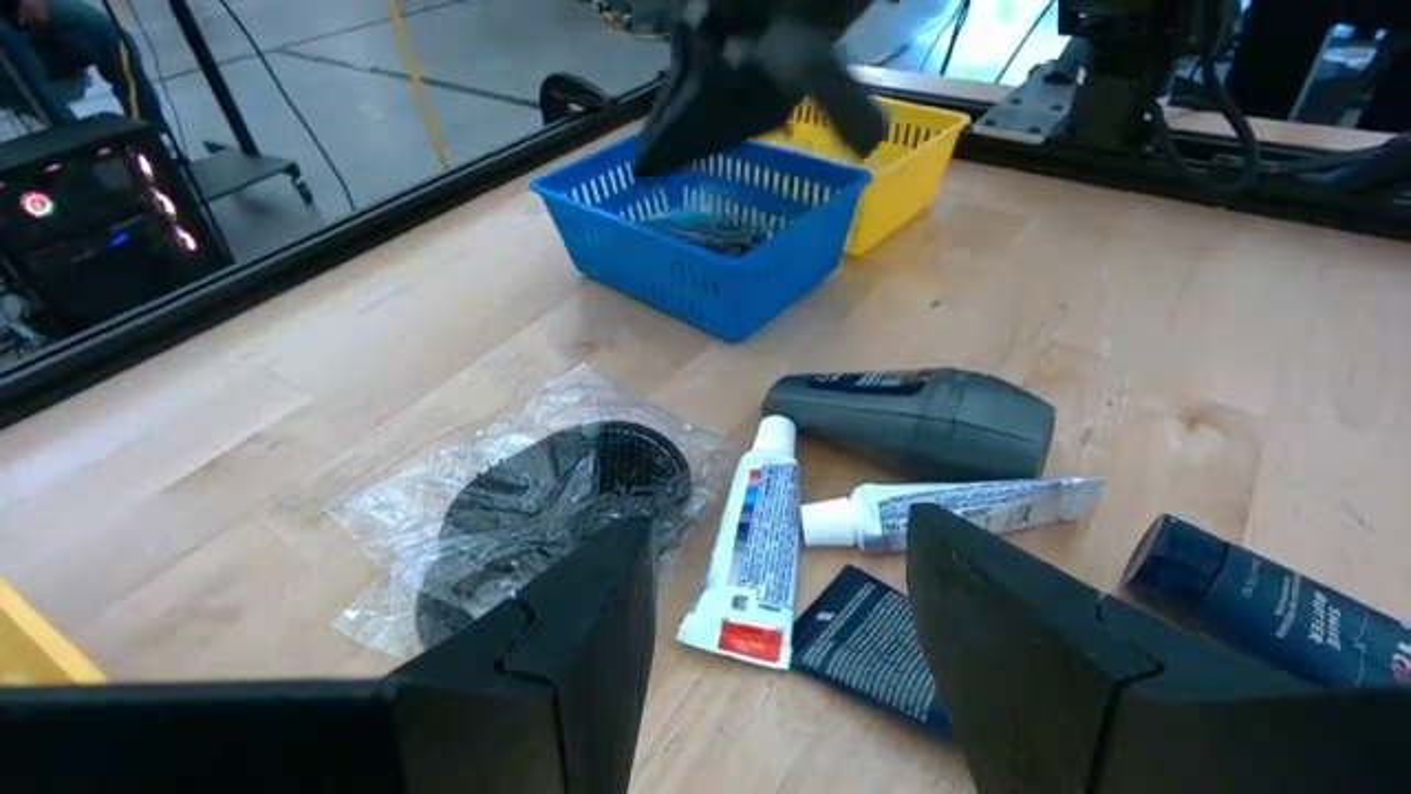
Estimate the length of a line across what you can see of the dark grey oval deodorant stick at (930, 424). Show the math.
Physical size: about 9.7 cm
Opposite edges: (796, 424), (1052, 424)
Size in pixels = 1052 - 796 = 256 px
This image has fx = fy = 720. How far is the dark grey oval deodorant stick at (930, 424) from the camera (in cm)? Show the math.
Distance = focal length * physical size / size in pixels = 720 * 9.7 / 256 = 27.3 cm
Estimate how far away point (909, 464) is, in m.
0.275
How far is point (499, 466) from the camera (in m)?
0.289
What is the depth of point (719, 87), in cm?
31.8
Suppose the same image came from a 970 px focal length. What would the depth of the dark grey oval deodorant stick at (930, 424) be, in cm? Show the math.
Distance = focal length * physical size / size in pixels = 970 * 9.7 / 256 = 36.8 cm
